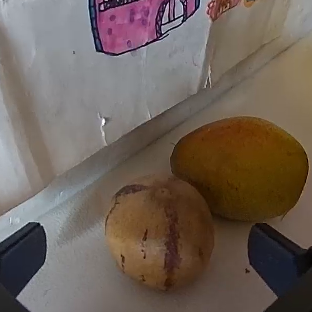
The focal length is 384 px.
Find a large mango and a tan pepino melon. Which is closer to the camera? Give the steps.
Large mango: pixel (239, 167), depth ≈ 17.4 cm
Tan pepino melon: pixel (159, 232), depth ≈ 14.5 cm
Comparison: 14.5 < 17.4
Closer to the camera: tan pepino melon
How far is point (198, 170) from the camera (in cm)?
18.4
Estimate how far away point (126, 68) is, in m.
0.174
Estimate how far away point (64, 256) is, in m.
0.166
